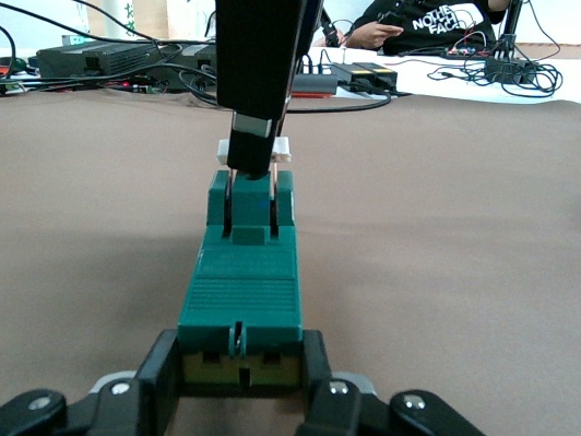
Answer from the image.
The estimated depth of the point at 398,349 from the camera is 175 millimeters.
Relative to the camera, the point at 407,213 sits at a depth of 288 millimeters.
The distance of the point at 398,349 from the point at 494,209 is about 169 millimeters.
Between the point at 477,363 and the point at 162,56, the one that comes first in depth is the point at 477,363.
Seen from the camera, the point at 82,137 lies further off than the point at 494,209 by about 128 millimeters.
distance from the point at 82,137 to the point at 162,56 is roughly 282 millimeters
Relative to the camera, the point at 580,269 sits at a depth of 232 millimeters.
